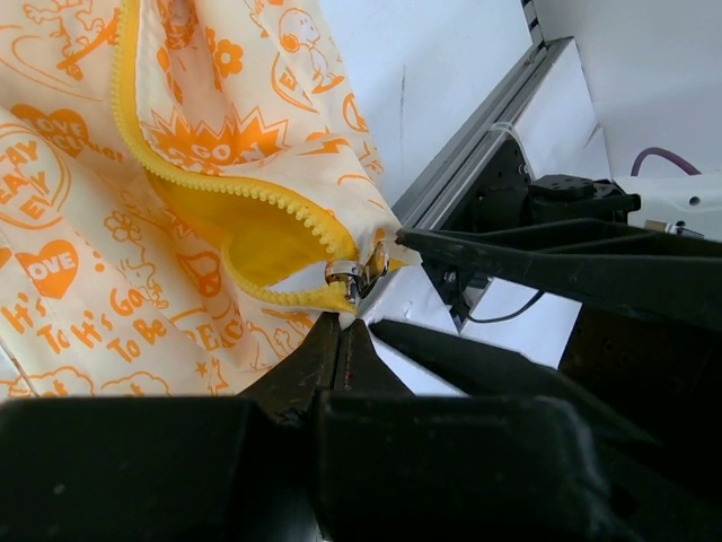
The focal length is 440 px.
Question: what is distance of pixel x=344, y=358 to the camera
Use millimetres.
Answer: Somewhere near 102 millimetres.

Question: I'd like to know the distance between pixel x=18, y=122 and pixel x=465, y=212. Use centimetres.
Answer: Close to 36.6 centimetres.

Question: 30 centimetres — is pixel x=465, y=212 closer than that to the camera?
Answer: Nope.

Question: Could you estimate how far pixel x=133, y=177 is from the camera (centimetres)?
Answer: Looks like 24.5 centimetres.

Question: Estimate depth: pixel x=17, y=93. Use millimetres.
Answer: 216 millimetres or so.

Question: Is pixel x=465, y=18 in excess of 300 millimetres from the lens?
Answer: Yep.

